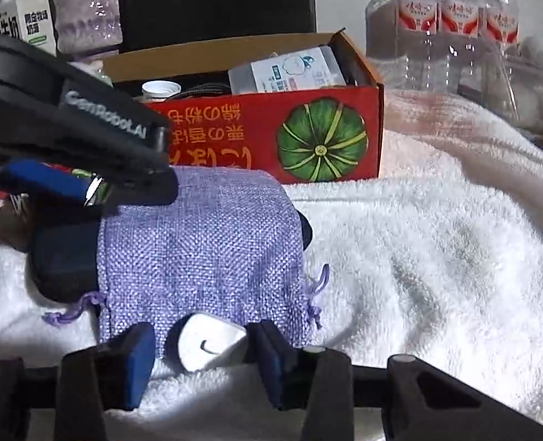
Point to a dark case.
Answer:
(63,265)

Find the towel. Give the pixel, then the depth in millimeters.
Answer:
(455, 256), 213 millimeters

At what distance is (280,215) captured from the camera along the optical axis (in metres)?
0.207

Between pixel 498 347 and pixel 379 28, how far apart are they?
0.532m

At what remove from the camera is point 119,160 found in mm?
132

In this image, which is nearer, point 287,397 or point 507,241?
point 287,397

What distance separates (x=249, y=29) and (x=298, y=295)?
0.424 meters

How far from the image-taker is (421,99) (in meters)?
0.368

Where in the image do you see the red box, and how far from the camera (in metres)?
(260,134), 0.259 metres

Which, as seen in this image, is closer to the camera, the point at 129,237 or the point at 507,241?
the point at 129,237

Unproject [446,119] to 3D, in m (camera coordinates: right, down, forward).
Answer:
(0.153, -0.087, 0.329)

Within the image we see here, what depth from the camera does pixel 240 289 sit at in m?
0.172

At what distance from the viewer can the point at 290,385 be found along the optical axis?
97 mm

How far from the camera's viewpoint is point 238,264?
18.0 cm

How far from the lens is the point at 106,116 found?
0.384 ft

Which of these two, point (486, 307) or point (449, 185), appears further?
point (449, 185)

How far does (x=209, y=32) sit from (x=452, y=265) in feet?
1.441

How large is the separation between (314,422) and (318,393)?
10mm

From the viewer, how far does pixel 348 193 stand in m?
0.267

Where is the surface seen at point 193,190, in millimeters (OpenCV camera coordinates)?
(-40, -16, 212)

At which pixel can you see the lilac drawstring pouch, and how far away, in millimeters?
(199, 256), 177 millimeters
